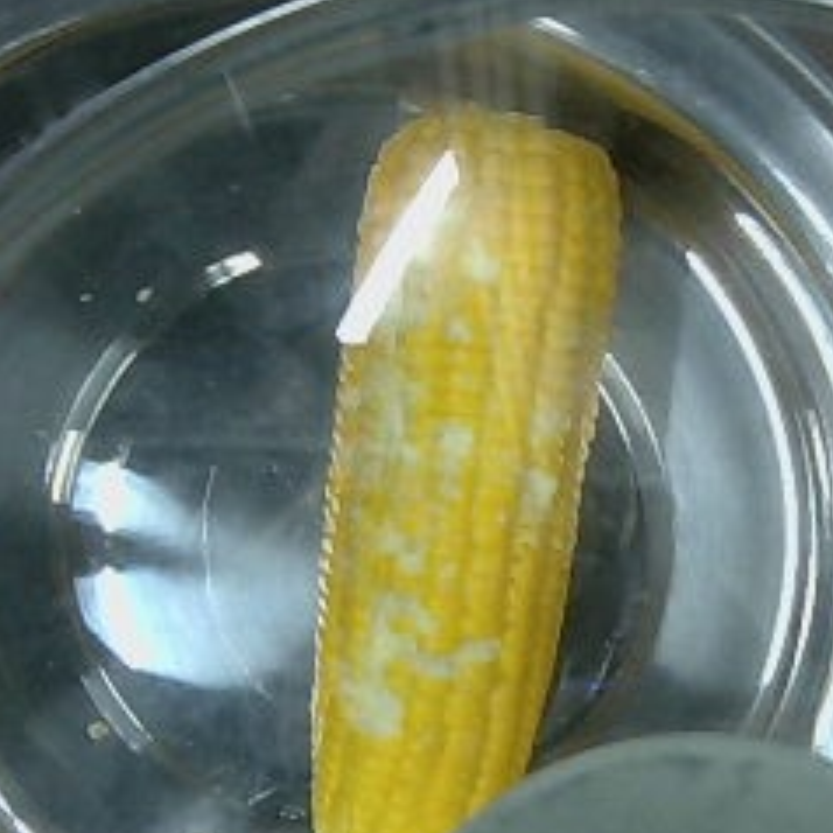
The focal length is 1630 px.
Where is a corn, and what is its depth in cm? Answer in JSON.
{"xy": [470, 334], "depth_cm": 29.1}
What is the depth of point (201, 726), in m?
0.340
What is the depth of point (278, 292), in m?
0.331
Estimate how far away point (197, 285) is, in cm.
33.0
